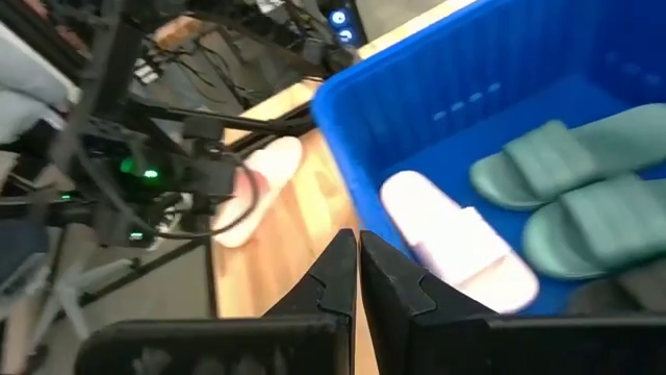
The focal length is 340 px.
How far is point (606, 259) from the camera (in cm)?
35.4
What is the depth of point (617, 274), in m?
0.352
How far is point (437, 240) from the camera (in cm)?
42.3
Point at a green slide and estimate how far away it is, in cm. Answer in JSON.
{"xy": [558, 157], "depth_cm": 42.4}
